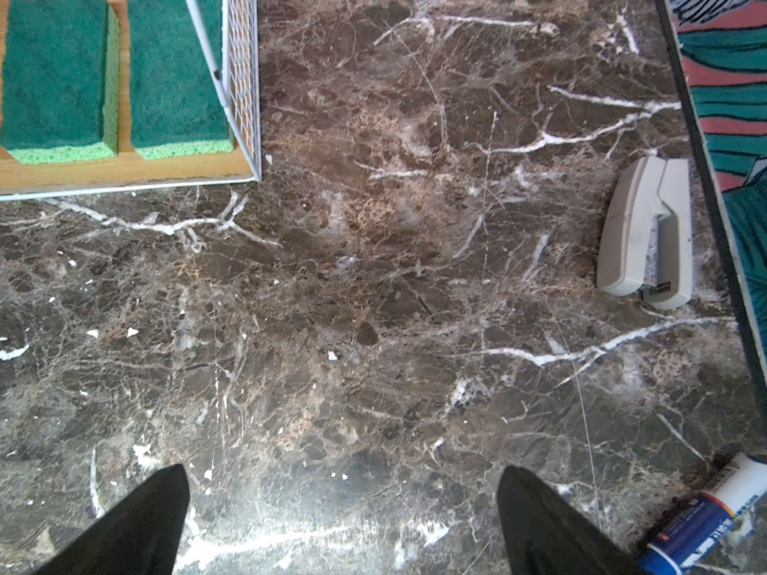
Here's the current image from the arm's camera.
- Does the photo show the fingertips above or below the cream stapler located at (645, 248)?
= below
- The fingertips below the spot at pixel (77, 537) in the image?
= no
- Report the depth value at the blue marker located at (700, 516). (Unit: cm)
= 22.1
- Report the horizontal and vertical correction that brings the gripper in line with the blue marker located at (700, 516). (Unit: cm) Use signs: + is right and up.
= 24.5, -13.5
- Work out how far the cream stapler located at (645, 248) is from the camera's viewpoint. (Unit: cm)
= 23.4
